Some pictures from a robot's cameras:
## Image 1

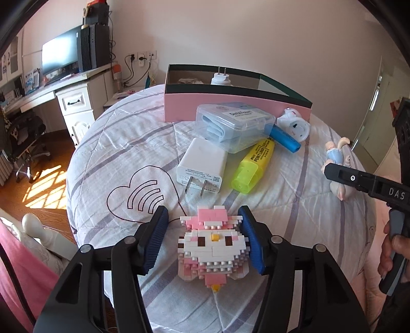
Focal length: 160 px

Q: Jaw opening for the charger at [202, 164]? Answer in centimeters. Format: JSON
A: {"estimate_cm": 3.8}
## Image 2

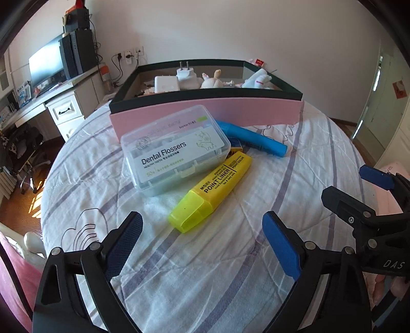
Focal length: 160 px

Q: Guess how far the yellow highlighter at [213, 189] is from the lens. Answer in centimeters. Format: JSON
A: {"estimate_cm": 12.9}
